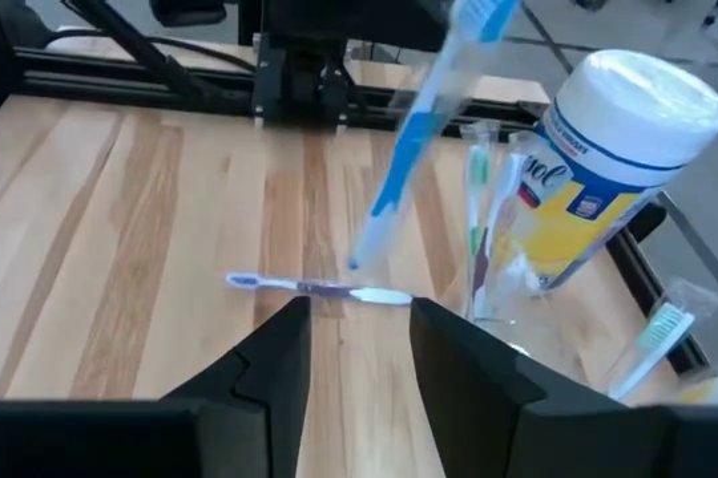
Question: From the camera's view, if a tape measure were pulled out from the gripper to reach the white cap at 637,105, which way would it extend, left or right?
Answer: right

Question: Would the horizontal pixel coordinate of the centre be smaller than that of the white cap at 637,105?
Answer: yes

